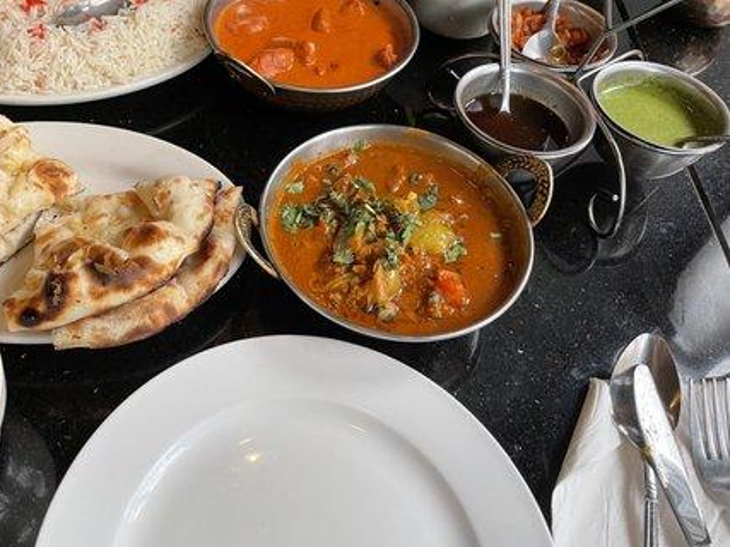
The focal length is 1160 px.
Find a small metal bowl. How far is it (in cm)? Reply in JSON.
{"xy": [433, 149], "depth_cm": 76.5}
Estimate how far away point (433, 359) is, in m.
0.696
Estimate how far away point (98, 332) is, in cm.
65.6
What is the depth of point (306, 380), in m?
0.658
